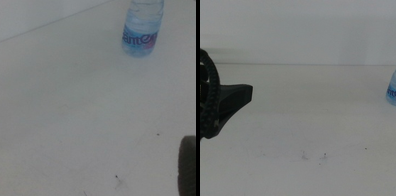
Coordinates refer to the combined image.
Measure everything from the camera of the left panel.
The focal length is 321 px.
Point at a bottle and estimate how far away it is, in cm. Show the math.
Pixel: (143, 15)
Edge pixels: (128, 8), (162, 16)
Span in pixels = √((162 - 128)² + (16 - 8)²) = 35 px
Real span ≈ 6.1 cm
Distance = focal length · real span / span in pixels = 321 · 6.1 / 35 = 55.9 cm
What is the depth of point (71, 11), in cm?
74.0
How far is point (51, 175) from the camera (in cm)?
45.2
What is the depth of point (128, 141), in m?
0.491
